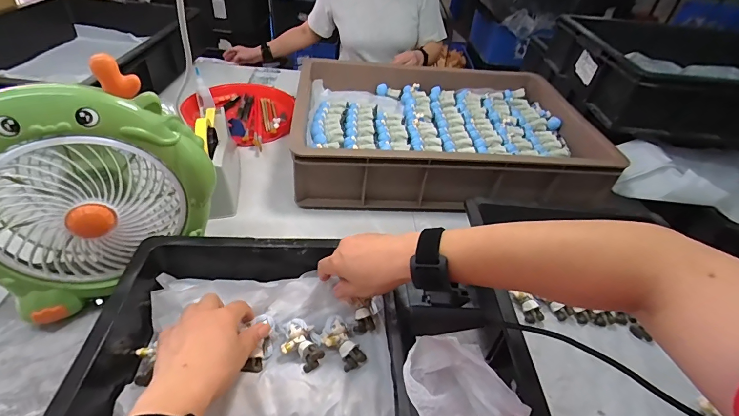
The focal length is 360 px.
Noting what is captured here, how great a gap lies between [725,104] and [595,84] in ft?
0.608

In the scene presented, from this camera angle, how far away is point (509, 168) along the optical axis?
58.6cm

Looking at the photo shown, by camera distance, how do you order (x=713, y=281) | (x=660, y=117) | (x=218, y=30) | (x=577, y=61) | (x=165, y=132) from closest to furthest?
(x=713, y=281)
(x=165, y=132)
(x=660, y=117)
(x=577, y=61)
(x=218, y=30)

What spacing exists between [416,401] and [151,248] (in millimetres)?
324

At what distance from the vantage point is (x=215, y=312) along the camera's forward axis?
0.342 m

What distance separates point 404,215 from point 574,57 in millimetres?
463

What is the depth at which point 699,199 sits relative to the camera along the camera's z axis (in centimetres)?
51.5

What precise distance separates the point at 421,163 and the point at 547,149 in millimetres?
245

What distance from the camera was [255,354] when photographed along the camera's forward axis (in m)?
0.394

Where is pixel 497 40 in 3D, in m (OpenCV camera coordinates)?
(0.510, -0.668, 1.458)

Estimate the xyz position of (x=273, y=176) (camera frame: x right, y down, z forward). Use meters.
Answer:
(-0.181, -0.059, 0.685)

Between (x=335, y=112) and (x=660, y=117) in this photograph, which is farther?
(x=335, y=112)

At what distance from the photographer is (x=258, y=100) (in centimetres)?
85.7

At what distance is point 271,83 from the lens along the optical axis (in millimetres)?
954

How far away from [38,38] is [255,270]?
963 mm

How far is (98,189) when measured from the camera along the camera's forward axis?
0.425m

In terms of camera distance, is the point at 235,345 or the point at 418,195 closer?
the point at 235,345

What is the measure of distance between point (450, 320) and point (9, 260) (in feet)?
1.440

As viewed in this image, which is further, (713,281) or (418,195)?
(418,195)

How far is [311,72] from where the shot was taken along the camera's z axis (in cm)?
80.5

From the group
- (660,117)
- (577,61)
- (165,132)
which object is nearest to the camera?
(165,132)

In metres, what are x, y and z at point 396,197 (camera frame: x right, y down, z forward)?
(0.047, -0.019, 0.628)

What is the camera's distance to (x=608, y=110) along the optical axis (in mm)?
623
